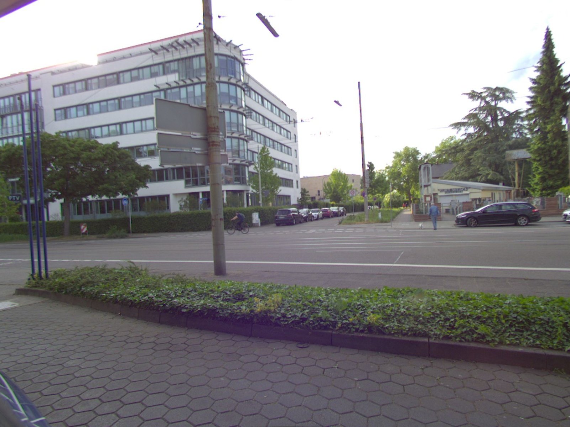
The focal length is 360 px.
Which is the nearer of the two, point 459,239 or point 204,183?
point 459,239

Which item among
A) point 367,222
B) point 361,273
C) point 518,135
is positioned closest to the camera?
point 361,273

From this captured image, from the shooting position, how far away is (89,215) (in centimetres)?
4413

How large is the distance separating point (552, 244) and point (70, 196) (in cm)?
3641

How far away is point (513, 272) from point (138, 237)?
29404 millimetres

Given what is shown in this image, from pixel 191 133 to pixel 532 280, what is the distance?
326 inches

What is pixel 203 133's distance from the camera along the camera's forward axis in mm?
9483

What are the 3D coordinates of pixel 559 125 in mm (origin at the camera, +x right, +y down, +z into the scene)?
(28645, -8914, 36562)

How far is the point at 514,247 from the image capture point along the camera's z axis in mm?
11852

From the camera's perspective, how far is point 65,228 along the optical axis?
124ft

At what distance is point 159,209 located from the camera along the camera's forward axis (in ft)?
135

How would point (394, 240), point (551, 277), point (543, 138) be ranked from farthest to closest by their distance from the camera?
point (543, 138) > point (394, 240) > point (551, 277)

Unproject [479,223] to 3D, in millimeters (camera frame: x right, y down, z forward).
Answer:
(12668, 616, 22902)

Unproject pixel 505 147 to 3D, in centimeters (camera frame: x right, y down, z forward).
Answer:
(4210, -1233, 6707)

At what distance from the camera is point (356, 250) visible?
45.2 feet

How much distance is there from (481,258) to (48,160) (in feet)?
124

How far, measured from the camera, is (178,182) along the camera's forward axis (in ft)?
139

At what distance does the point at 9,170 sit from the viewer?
32792mm

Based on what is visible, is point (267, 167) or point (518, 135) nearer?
point (267, 167)

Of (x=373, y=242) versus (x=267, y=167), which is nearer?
(x=373, y=242)

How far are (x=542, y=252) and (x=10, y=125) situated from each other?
62766 mm

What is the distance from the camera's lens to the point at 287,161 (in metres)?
68.1

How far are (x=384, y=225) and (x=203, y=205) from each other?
65.5ft
